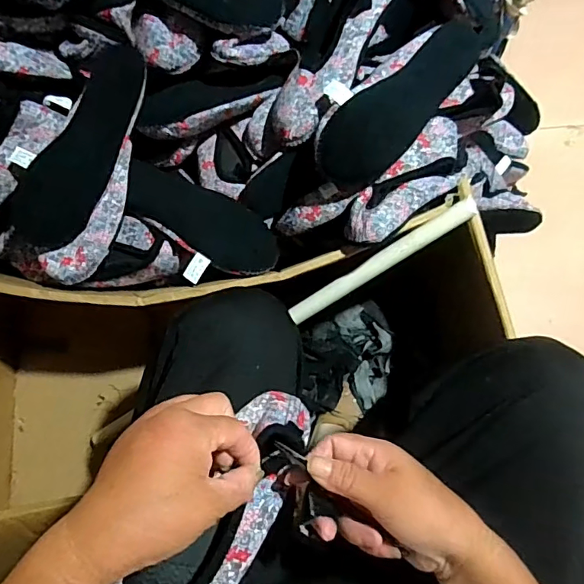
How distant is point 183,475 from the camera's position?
0.943ft

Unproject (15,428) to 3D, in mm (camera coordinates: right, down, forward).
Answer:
(-443, 219, 787)

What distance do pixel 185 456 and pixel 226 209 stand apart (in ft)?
1.28

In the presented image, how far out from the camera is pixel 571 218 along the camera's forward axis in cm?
100.3

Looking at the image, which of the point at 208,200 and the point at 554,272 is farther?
the point at 554,272

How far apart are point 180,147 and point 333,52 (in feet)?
0.78

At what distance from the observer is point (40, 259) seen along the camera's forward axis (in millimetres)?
600

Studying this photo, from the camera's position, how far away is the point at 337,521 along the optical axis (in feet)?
1.18

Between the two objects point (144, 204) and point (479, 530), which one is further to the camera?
point (144, 204)

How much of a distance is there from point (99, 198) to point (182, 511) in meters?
0.45

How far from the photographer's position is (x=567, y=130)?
1.07 metres

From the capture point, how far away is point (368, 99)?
583mm

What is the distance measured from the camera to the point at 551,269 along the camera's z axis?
38.61 inches

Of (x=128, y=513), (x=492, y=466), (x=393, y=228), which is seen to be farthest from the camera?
(x=393, y=228)

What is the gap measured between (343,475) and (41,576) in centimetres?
19.0

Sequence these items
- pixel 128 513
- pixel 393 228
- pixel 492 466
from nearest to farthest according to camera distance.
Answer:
pixel 128 513
pixel 492 466
pixel 393 228

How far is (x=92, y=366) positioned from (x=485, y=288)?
647 millimetres

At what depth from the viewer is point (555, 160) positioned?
1051 millimetres

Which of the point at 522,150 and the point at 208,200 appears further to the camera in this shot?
the point at 522,150

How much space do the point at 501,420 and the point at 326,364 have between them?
0.37 metres

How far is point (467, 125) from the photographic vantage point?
0.69m

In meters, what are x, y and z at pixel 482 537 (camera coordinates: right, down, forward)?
(0.128, 0.165, 0.332)

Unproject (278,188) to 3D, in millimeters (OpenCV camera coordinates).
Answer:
(-18, -138, 652)
